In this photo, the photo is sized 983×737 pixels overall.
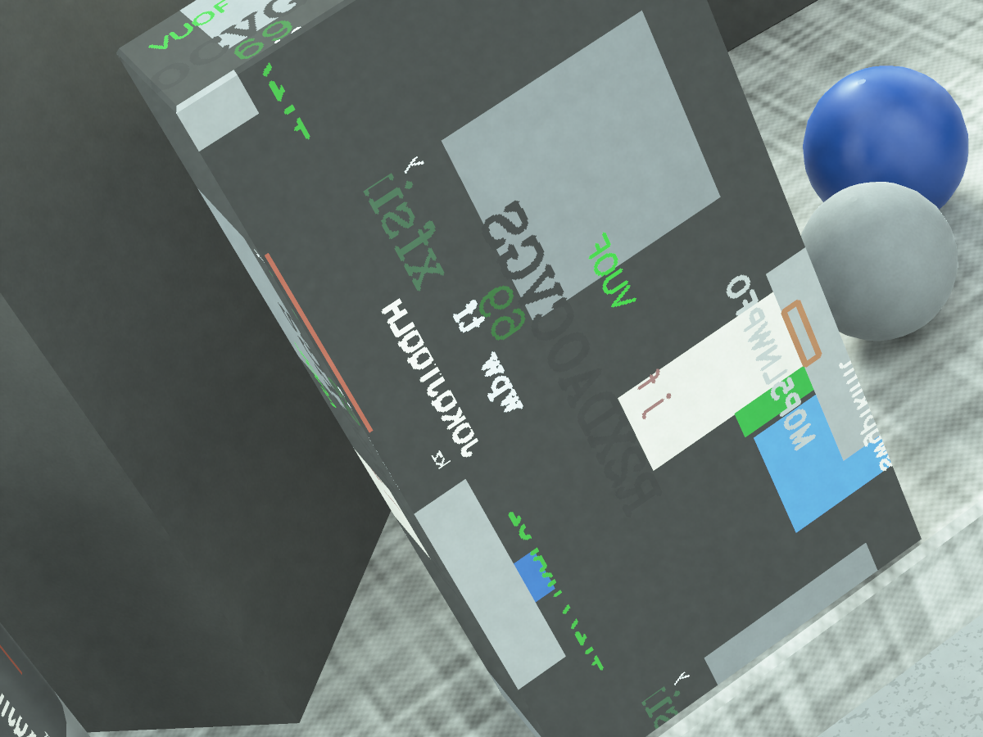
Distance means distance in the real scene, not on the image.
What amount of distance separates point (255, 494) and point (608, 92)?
0.162 meters

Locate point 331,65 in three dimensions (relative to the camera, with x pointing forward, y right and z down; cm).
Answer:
(35.2, -2.8, -5.2)

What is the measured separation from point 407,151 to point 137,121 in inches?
4.92

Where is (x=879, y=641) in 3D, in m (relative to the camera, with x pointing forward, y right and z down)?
(0.464, 0.088, 0.062)

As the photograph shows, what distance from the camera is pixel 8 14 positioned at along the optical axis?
1.425 ft

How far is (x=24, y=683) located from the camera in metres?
0.431

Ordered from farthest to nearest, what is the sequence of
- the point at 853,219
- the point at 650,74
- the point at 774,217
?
the point at 853,219
the point at 774,217
the point at 650,74

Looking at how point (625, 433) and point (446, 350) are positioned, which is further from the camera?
point (625, 433)

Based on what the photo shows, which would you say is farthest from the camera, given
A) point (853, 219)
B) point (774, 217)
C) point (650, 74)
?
point (853, 219)

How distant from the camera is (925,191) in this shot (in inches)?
20.84

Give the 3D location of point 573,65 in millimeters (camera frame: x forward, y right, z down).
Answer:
(373, 15, -55)

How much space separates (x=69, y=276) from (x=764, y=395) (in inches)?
5.96

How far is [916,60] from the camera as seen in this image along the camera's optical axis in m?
0.613

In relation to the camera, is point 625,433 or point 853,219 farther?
point 853,219

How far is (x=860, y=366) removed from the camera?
516 millimetres

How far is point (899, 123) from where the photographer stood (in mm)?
524

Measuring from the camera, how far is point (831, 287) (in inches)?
19.66

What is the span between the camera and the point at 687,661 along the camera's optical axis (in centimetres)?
44.5

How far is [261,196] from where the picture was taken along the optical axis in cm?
35.7

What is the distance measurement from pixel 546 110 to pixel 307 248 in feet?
0.168

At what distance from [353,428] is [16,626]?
14.5cm

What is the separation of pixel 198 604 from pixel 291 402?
0.061m
